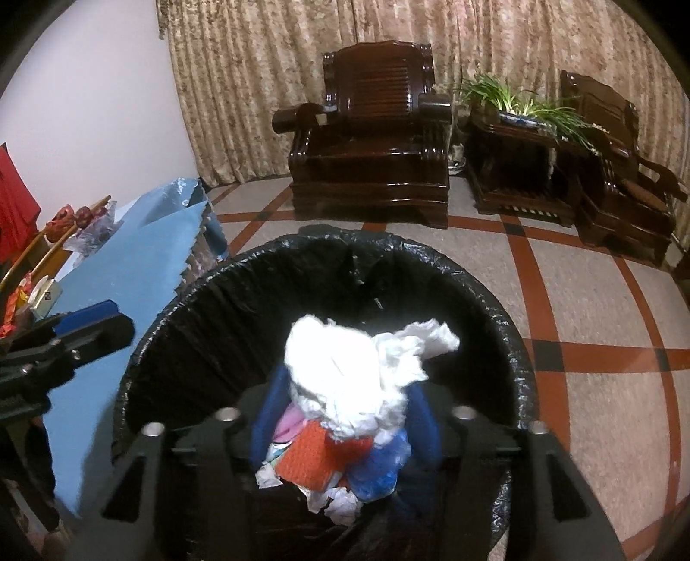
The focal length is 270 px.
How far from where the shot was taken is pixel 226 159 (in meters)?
2.091

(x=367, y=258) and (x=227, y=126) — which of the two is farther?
(x=227, y=126)

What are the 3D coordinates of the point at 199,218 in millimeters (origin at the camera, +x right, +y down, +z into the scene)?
(-292, -153, 460)

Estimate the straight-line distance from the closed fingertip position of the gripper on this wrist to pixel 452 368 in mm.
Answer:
140

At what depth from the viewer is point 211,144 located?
6.574 ft

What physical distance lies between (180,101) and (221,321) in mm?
2792

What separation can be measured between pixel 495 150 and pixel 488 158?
0.061 m

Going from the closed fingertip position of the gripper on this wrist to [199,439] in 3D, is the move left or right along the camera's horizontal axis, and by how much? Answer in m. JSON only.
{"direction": "left", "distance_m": 0.042}

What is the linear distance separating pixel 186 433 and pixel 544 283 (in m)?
1.160

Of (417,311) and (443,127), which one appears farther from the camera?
(443,127)

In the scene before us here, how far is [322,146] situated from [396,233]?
64.0 cm

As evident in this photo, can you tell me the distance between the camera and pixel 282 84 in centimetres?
154.6

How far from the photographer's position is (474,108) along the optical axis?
1171 millimetres

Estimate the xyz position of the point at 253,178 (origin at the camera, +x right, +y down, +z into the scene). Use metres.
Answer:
(-0.852, -1.083, 2.195)

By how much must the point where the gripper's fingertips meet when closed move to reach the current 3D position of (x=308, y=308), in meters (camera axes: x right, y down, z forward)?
(-0.043, -0.020, 0.172)

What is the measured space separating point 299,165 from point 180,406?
1222mm

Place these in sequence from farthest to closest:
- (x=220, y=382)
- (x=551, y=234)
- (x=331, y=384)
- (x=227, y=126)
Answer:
(x=227, y=126) > (x=551, y=234) > (x=220, y=382) > (x=331, y=384)

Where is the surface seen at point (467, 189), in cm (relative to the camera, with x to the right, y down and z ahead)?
(77.8, -66.4, 145.9)

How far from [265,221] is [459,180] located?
131.0 cm

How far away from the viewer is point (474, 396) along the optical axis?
0.620ft

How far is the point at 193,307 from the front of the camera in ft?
0.809

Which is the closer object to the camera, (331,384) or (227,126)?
(331,384)

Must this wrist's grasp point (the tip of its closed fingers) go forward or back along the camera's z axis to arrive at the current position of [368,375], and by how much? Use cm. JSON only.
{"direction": "back", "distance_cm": 2.6}

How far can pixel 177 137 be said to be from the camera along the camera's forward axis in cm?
182.2

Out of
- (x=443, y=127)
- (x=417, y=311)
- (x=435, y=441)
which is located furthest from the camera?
(x=443, y=127)

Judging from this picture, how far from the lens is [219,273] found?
26.1 centimetres

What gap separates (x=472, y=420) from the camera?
0.225 feet
